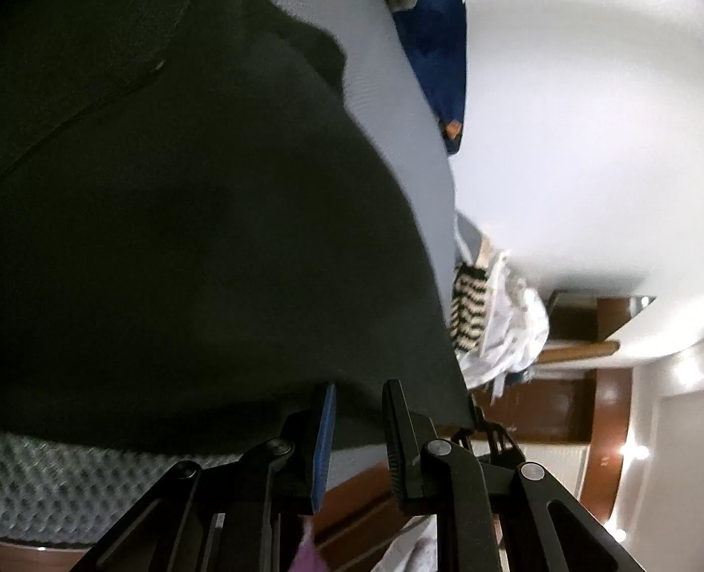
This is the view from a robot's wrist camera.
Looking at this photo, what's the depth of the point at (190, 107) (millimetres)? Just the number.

90

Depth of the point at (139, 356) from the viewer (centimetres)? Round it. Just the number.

8

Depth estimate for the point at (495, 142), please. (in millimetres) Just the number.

658

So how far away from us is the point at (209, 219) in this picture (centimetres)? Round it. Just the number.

10

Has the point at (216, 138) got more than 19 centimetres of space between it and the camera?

Nope.

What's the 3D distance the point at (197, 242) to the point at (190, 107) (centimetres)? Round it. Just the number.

5

